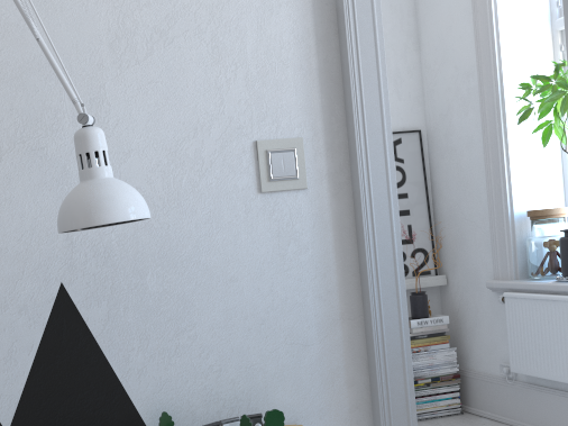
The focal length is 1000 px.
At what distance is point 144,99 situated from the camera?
240cm

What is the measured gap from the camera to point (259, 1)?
251cm

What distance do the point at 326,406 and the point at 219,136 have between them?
0.73 metres

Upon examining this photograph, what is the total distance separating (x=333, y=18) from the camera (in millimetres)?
2568

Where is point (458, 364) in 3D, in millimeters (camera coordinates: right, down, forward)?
(955, 831, 5457)

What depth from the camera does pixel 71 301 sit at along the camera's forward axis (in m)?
2.33

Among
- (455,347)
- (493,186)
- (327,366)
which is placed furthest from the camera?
(455,347)

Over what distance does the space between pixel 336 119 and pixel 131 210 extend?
0.71 metres

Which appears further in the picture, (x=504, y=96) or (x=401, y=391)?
(x=504, y=96)

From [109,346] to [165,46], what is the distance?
0.73 m

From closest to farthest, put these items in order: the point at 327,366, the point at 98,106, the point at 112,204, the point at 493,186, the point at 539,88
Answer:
the point at 112,204, the point at 98,106, the point at 327,366, the point at 539,88, the point at 493,186

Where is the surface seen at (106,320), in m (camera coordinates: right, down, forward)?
(-0.43, 0.26, 2.35)

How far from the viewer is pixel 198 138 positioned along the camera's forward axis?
2.44 metres

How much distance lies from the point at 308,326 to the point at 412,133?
11.1ft

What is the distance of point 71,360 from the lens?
232cm

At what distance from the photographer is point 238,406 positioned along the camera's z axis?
2443 millimetres

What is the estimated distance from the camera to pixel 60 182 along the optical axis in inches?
91.8

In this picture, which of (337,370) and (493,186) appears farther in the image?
(493,186)

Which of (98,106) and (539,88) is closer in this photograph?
(98,106)

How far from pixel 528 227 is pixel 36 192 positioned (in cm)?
324

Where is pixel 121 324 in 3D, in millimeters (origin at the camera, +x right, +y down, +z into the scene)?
(-389, 266, 2361)

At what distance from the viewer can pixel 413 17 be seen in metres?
5.79

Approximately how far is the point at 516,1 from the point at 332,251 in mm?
2924
